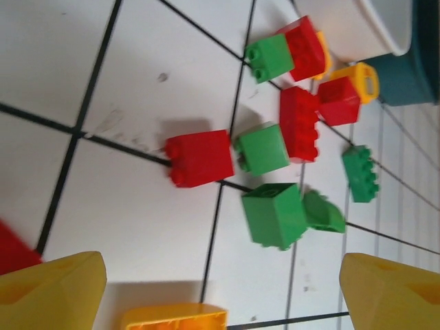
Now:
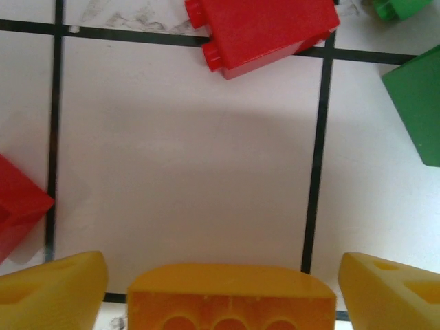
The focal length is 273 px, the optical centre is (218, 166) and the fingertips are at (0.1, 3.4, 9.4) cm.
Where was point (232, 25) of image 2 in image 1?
[194, 165]
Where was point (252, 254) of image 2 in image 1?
[175, 295]
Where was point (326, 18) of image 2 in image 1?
[230, 171]
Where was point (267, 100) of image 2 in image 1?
[194, 202]
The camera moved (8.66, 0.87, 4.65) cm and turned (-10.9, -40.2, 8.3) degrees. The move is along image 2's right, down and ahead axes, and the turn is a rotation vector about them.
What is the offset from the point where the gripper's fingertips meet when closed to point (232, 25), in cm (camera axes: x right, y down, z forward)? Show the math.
In image 1: (194, 165)
Lens distortion: small
With the camera's turn undone = (194, 165) rotated by (10.9, 40.2, -8.3) degrees = (408, 92)
Parallax in x = 408 − 232 = 176 px
Pixels from centre = 408 − 218 = 190 px
Depth = (focal length × move right − pixels from centre × move ahead) / parallax = (273 × 8.66 − 190 × 4.65) / 176 = (2364.18 − 883.5) / 176 = 1480.68 / 176 = 8.4 cm
Right of the camera = (x − centre x) × depth / focal length = (232 − 218) × 8.4 / 273 = 0.4 cm
Down from the camera = (y − centre y) × depth / focal length = (25 − 166) × 8.4 / 273 = -4.3 cm
Offset = (right, down, depth) − fingertips = (0.4, -4.3, 8.4) − (0.1, 3.4, 9.4) = (0.3, -7.7, -1.0) cm
Between the fingers? no
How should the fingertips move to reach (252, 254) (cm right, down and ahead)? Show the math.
In image 1: (175, 295)
Lens distortion: small
With the camera's turn undone = (175, 295) rotated by (10.9, 40.2, -8.3) degrees = (398, 241)
Parallax in x = 398 − 252 = 146 px
Pixels from centre = 398 − 218 = 180 px
Depth = (focal length × move right − pixels from centre × move ahead) / parallax = (273 × 8.66 − 180 × 4.65) / 146 = (2364.18 − 837) / 146 = 1527.18 / 146 = 10.5 cm
Right of the camera = (x − centre x) × depth / focal length = (252 − 218) × 10.5 / 273 = 1.3 cm
Down from the camera = (y − centre y) × depth / focal length = (254 − 166) × 10.5 / 273 = 3.4 cm
Offset = (right, down, depth) − fingertips = (1.3, 3.4, 10.5) − (0.1, 3.4, 9.4) = (1.2, 0.0, 1.1) cm
Between the fingers? maybe
